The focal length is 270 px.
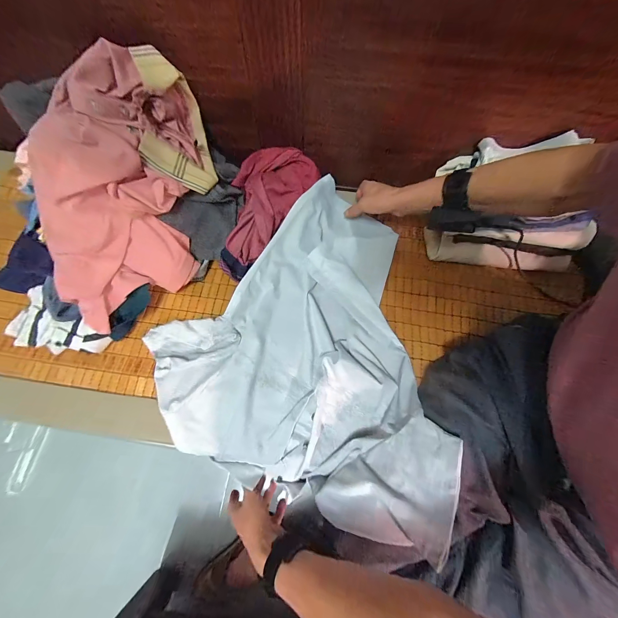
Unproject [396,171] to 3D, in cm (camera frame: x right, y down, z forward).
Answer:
(19.9, -31.3, 62.0)

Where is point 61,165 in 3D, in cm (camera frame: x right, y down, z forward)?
(-34.9, -20.3, 38.3)

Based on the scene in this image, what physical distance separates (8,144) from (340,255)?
882 millimetres

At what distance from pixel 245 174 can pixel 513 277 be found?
0.61 meters

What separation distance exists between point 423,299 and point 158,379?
52.7 cm

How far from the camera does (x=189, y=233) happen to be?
52.4 centimetres

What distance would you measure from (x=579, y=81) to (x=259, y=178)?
1.798 feet

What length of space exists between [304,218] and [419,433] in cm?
44.4

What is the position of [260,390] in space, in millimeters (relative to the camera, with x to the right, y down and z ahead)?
(-85, 143, 477)

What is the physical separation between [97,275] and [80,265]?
0.03 metres

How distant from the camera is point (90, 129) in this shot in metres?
0.40

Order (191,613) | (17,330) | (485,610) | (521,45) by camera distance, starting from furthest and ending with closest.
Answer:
(191,613) → (17,330) → (521,45) → (485,610)

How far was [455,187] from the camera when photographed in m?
0.42

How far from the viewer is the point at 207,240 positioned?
0.55 m

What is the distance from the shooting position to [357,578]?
11.45 inches

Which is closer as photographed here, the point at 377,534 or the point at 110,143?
the point at 377,534

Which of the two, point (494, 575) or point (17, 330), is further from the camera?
point (17, 330)

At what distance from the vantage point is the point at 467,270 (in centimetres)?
57.1

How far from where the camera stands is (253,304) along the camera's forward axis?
526mm

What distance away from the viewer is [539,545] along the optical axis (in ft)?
1.13

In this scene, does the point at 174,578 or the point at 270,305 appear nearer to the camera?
the point at 270,305

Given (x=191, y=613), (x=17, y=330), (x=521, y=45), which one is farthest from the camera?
(x=191, y=613)

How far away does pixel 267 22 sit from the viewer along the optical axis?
397mm
